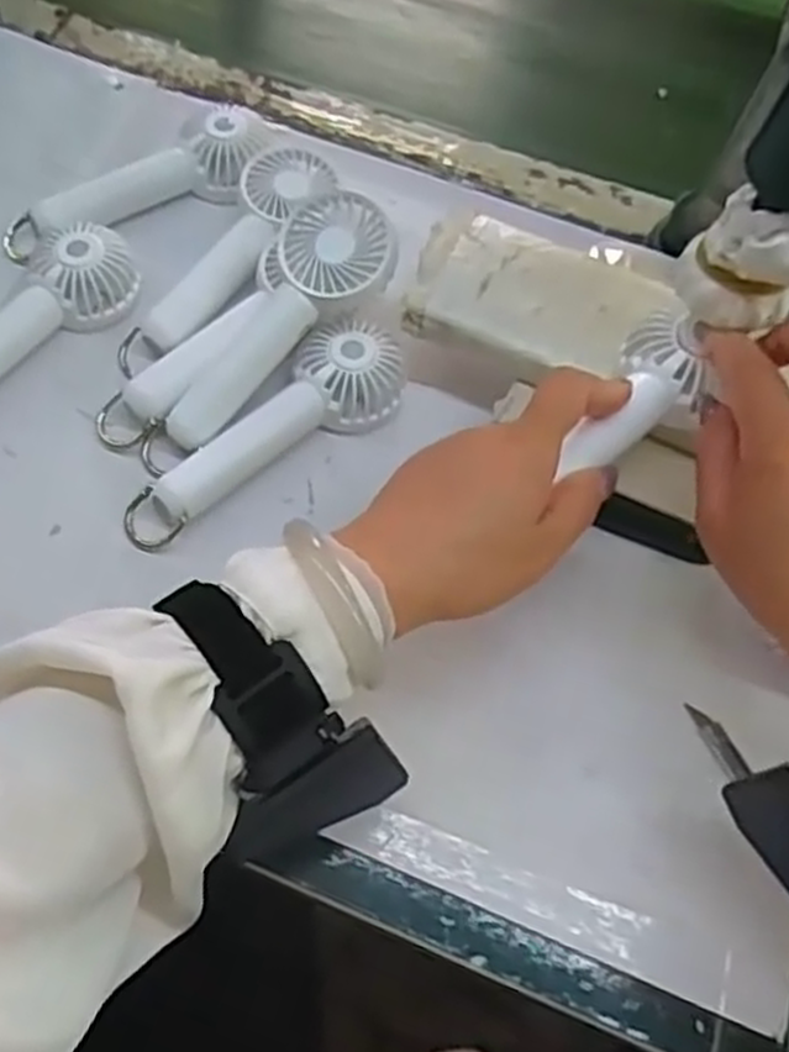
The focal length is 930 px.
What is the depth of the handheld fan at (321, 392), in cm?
46.1
